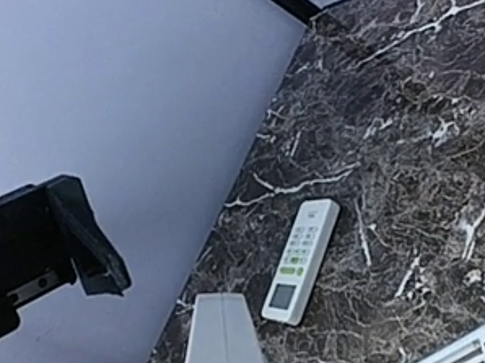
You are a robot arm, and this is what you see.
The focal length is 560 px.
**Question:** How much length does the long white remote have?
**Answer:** Around 0.137 meters, longest side.

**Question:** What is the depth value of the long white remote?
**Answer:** Somewhere near 0.558 meters.

